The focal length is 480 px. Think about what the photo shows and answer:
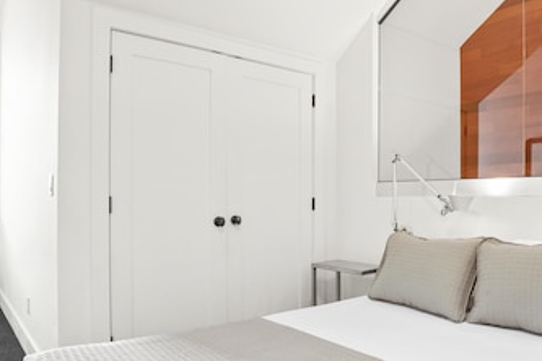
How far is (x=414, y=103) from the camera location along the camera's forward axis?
10.4 feet

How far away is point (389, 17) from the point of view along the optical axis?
3.40 meters

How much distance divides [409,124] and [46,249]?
2382mm

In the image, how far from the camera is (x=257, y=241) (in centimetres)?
342

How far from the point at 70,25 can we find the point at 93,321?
161 centimetres

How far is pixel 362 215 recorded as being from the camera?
353 centimetres

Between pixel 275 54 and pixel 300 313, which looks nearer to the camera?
pixel 300 313

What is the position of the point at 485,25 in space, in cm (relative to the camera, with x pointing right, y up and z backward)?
(132, 95, -276)

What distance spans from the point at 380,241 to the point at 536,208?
120 cm

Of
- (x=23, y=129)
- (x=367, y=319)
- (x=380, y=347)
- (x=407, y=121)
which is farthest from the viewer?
(x=23, y=129)

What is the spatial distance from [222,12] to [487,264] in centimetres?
224

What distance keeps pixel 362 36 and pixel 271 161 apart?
118 centimetres

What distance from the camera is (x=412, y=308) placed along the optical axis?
231 centimetres

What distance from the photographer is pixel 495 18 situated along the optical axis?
2700 mm

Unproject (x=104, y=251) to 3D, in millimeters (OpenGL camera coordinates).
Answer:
(-896, -403, -2870)

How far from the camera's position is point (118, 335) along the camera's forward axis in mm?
2898

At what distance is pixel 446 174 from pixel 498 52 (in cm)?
80

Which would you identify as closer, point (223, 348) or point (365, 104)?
point (223, 348)

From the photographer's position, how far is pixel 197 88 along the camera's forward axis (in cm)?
321

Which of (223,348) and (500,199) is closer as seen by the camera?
(223,348)

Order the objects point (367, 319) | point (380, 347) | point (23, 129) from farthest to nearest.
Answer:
point (23, 129), point (367, 319), point (380, 347)

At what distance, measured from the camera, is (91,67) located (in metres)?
2.87

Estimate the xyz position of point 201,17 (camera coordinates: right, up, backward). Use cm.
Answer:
(-41, 102, -316)
